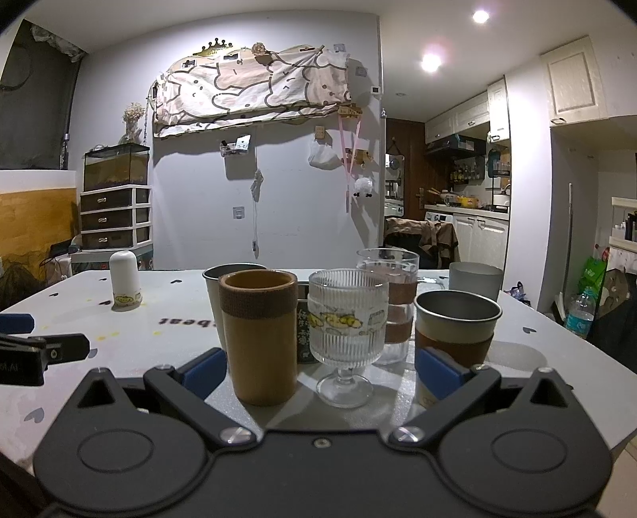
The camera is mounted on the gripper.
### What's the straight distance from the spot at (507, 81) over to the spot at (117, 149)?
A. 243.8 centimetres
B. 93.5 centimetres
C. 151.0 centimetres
A

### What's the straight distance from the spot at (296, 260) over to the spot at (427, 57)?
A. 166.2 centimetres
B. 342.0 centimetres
A

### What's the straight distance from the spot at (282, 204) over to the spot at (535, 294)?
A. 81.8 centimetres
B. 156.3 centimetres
B

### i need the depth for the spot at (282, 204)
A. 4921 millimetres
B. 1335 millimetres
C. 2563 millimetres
B

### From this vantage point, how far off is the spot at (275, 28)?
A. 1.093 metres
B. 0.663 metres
A

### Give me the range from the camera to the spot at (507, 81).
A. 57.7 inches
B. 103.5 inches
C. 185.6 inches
A

